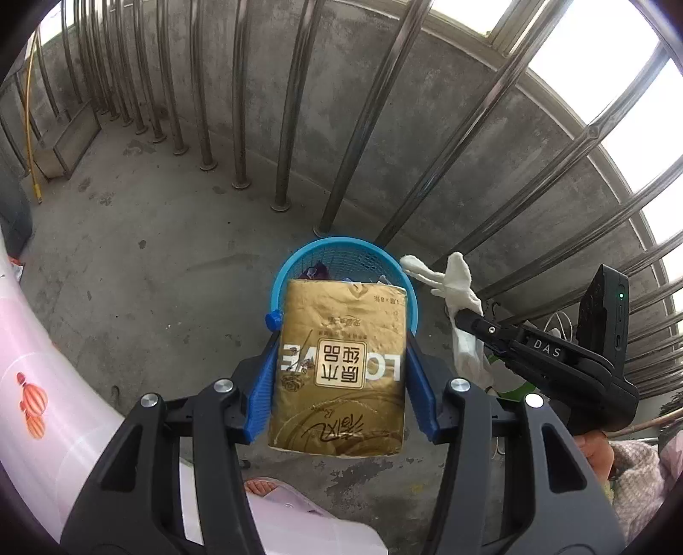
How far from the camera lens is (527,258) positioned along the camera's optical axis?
1.922ft

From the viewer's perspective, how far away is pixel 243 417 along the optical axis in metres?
0.066

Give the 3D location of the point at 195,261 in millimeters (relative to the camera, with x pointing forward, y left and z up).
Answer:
(595, 376, 28)

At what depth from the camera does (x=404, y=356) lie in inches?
3.92

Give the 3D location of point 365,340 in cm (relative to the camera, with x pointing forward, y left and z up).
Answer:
(9.8, -0.9, -2.6)

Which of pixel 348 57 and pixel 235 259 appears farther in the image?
pixel 235 259

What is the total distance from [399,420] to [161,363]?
2.014 feet

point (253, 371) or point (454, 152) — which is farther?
point (454, 152)

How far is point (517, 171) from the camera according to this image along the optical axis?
0.432 m

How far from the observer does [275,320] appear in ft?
1.163

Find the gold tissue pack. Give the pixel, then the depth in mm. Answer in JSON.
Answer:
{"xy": [340, 372], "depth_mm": 92}

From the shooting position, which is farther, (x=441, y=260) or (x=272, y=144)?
(x=272, y=144)

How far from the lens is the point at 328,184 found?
0.751 metres

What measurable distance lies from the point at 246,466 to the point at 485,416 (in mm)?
612

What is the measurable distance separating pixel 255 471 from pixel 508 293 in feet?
2.811

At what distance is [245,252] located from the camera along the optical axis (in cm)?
63.9

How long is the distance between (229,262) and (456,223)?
1.939 ft

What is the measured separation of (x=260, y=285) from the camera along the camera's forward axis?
618 millimetres
